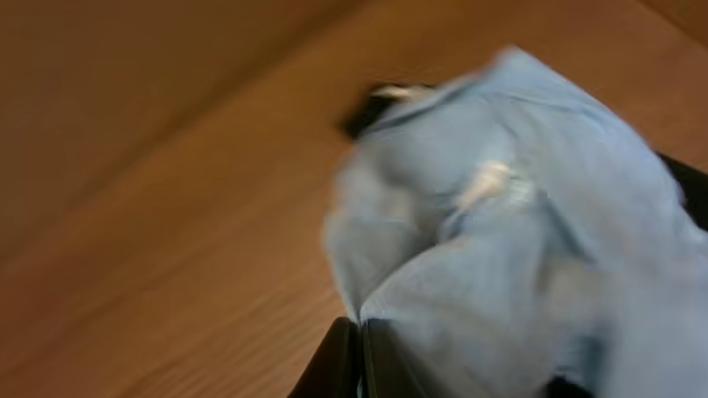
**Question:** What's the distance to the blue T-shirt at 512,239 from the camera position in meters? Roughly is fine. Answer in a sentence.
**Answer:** The range from the camera to the blue T-shirt at 512,239 is 0.29 m.

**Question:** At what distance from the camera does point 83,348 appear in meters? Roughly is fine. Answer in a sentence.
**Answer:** Point 83,348 is at a depth of 0.41 m.

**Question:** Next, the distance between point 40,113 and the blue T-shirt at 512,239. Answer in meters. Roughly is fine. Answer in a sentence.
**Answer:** The direct distance between point 40,113 and the blue T-shirt at 512,239 works out to 0.46 m.

